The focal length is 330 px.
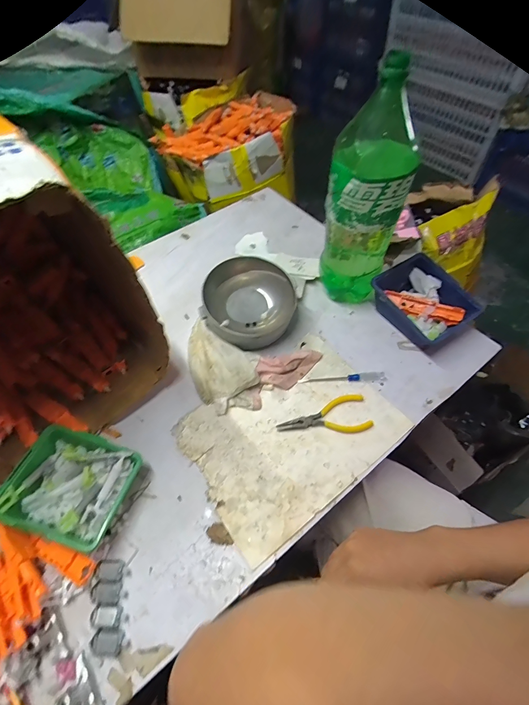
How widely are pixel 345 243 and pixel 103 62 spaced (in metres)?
0.950

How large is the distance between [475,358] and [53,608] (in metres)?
0.621

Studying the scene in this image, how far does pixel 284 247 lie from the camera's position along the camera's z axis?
0.677m

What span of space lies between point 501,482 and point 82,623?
109.1 centimetres

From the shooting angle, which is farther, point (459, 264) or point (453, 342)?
point (459, 264)

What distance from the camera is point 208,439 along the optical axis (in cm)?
45.4

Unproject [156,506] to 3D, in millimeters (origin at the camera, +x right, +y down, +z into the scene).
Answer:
(-132, 189, 410)

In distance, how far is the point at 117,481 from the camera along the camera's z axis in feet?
1.277

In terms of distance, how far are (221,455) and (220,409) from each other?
0.211 feet

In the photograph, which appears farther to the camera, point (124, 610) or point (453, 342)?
point (453, 342)

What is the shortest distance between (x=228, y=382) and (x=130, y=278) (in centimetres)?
20.2

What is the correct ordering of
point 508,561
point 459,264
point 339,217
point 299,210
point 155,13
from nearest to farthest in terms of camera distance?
point 508,561
point 339,217
point 459,264
point 299,210
point 155,13

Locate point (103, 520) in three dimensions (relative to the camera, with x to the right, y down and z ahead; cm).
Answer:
(-17.8, 18.6, 36.8)

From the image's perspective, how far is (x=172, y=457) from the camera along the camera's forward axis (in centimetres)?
43.9

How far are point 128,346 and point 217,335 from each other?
0.138m

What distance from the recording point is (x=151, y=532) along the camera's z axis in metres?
0.394

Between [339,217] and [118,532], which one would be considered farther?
[339,217]

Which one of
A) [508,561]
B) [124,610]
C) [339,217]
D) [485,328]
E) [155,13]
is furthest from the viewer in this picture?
[485,328]

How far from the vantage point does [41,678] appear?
32.0 centimetres

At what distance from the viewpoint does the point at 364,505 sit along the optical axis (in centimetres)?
48.8

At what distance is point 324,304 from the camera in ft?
1.914

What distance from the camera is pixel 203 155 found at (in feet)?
2.832

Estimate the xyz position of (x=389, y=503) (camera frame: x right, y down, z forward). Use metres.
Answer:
(0.182, 0.220, 0.487)
